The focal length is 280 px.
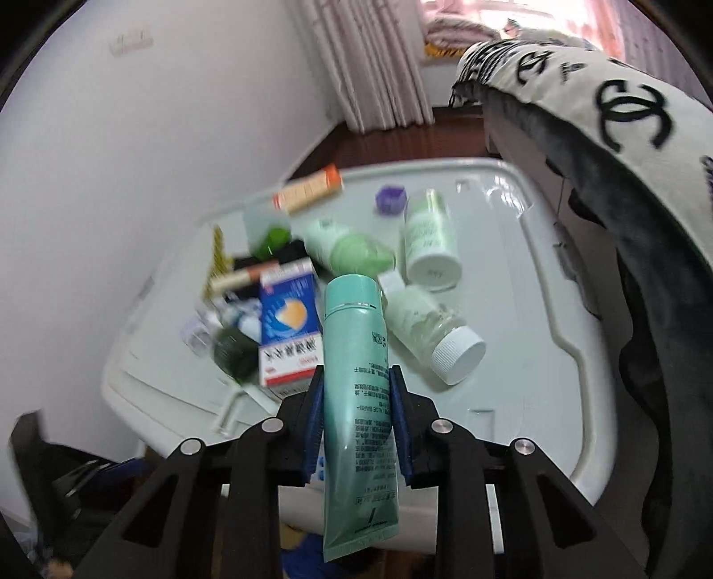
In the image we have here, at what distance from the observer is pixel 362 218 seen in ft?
1.07

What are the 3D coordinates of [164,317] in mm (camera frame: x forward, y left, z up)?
(343, 298, -13)

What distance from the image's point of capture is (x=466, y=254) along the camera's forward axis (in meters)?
0.25

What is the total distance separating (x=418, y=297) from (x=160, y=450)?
29.8 cm

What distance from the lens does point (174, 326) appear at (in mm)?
319

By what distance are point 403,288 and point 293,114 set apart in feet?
4.85

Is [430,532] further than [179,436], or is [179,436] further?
[179,436]

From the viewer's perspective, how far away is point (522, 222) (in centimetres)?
24.9

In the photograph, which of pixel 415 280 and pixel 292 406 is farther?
pixel 415 280

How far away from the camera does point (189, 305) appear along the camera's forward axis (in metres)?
0.34

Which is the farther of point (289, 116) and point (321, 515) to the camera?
point (289, 116)

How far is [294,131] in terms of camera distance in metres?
1.21

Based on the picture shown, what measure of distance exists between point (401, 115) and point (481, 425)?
1866mm

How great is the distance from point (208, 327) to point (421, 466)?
11.19 inches

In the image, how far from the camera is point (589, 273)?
184 mm

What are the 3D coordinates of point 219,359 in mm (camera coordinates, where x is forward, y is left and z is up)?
(201, 114, -42)

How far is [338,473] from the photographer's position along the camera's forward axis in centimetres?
7.8
